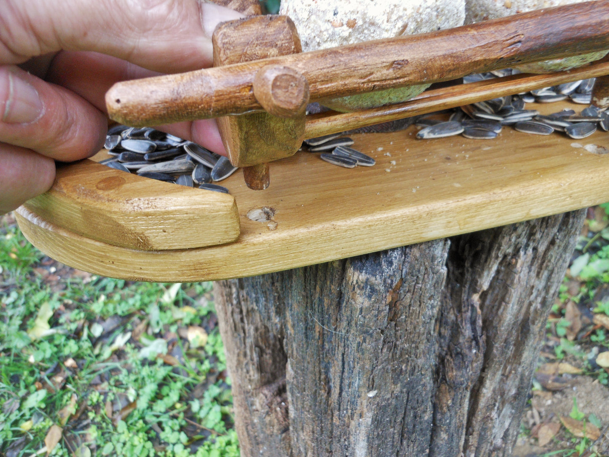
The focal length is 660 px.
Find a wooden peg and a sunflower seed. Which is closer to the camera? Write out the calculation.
Wooden peg: pixel (261, 126), depth ≈ 14.6 cm
Sunflower seed: pixel (170, 167), depth ≈ 19.0 cm
Depths: 14.6 < 19.0
Answer: wooden peg
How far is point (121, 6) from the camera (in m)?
0.143
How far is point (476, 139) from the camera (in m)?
0.202
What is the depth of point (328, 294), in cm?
20.0
